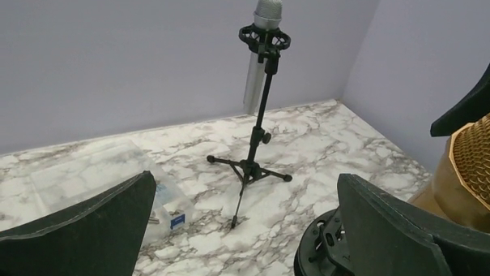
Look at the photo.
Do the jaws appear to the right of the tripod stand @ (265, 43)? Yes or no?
No
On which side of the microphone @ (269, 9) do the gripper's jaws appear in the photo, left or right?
Left
